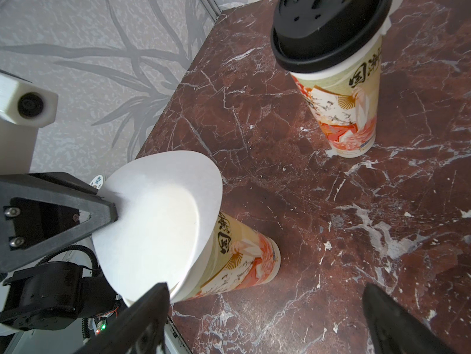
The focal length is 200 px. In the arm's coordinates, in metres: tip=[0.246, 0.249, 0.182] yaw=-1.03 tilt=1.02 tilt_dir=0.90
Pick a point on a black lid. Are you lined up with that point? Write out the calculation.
Black lid: at (320, 30)
Where the gripper would land, going straight down: (338, 288)
Error right in the image ≈ 0.046 m (measured in the arm's xy plane; from this camera angle, the point appears left of the landing spot)
Error up in the image ≈ 0.140 m
Image right, in the arm's axes = (cos(yaw), sin(yaw)) = (cos(-1.03), sin(-1.03)) = (0.515, -0.857)
Image up, in the arm's axes = (-sin(yaw), cos(yaw)) = (0.857, 0.515)
Move = error right × image right + error up × image up = 0.046 × (0.515, -0.857) + 0.140 × (0.857, 0.515) = (0.144, 0.033) m
New position = tip + move = (0.246, 0.249) + (0.144, 0.033) = (0.390, 0.282) m
Length of the move = √(0.144² + 0.033²) = 0.148 m
Lined up (within 0.02 m)? 0.148 ≥ 0.02, so no
